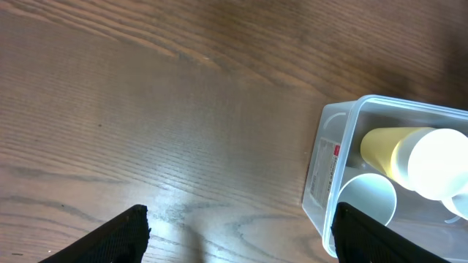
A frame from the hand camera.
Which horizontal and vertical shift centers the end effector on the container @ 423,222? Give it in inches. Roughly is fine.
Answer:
12 inches to the right / 9 inches down
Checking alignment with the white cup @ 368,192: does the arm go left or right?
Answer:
Right
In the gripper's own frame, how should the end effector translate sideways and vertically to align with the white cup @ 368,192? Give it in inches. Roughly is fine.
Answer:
6 inches to the right / 5 inches down
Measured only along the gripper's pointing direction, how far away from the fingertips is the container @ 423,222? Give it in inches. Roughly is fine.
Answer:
About 8 inches
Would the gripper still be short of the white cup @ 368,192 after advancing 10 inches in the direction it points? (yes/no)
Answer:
No
